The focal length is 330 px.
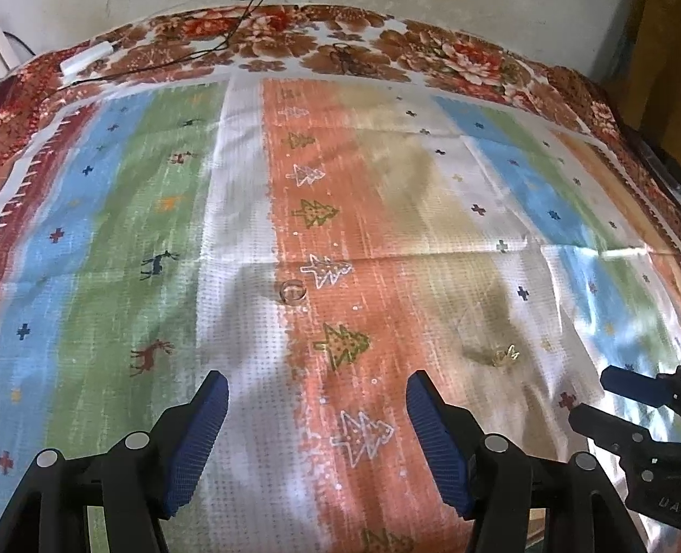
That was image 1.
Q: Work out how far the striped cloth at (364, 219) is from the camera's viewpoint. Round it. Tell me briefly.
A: It's 0.32 m away.
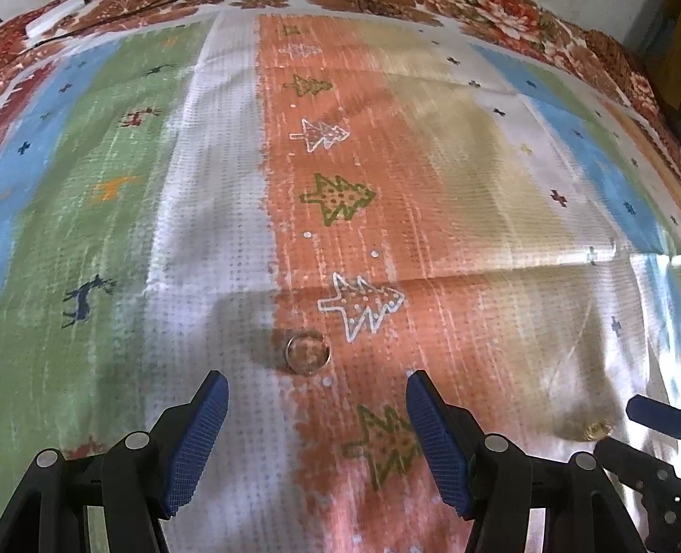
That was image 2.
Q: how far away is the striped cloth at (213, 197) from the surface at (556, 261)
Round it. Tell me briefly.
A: My estimate is 0.23 m.
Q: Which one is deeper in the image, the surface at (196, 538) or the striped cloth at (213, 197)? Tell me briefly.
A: the striped cloth at (213, 197)
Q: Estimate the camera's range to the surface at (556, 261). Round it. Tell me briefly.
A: Somewhere near 0.20 m.
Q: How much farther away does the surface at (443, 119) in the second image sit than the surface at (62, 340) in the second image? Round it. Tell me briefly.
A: Around 0.13 m deeper.
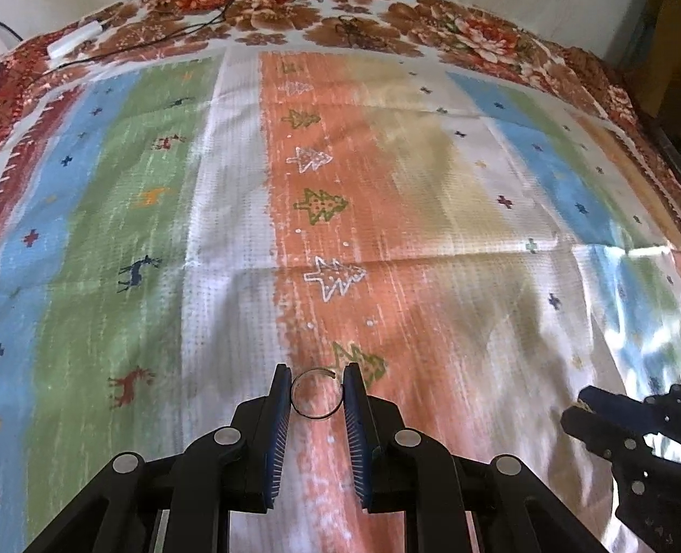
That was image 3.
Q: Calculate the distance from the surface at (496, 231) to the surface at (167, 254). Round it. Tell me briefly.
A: 0.28 m
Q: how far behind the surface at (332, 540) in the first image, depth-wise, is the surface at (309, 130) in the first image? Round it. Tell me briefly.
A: Roughly 0.25 m.
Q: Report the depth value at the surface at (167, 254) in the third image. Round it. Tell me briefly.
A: Depth: 0.22 m.
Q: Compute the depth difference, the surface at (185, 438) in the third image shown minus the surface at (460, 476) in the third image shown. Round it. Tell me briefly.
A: Roughly 0.09 m farther from the camera.
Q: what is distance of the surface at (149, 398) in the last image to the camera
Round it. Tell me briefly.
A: About 0.16 m from the camera.
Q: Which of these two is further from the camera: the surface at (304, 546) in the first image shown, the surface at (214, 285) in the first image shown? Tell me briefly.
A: The surface at (214, 285) in the first image shown lies farther out.
